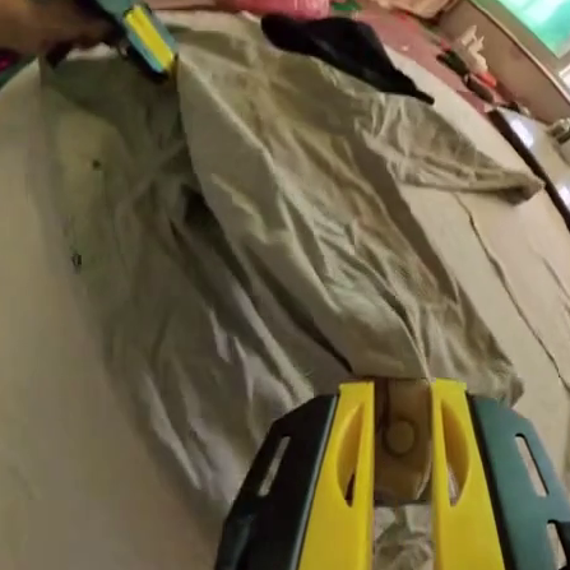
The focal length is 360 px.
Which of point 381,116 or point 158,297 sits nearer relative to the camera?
point 158,297

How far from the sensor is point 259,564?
0.184 ft

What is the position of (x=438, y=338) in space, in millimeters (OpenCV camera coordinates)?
(178, 58, 388)

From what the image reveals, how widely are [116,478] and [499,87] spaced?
1753 millimetres

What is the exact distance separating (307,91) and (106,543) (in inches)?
22.24

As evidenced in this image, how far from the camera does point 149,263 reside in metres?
0.31

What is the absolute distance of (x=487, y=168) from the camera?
0.62 meters

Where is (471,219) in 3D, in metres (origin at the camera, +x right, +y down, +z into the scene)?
(0.299, -0.123, 0.547)

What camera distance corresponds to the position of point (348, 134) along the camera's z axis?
48.9 centimetres

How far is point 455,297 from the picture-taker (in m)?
0.42

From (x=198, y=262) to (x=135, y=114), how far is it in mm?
212

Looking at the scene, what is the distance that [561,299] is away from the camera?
56.4cm

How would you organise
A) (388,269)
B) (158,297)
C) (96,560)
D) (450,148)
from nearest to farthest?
(96,560) → (158,297) → (388,269) → (450,148)

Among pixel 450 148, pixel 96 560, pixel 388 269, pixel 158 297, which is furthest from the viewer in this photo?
pixel 450 148

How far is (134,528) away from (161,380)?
0.358ft

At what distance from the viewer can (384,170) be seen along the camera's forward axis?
18.41 inches

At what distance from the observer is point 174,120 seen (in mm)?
392

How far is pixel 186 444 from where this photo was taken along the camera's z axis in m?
0.25

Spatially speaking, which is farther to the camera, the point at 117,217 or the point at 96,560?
the point at 117,217

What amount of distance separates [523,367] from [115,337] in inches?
19.97

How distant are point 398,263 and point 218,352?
0.807 ft

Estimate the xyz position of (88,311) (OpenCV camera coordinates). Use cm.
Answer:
(-15.8, 1.2, 27.6)

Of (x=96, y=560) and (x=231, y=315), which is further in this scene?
(x=231, y=315)
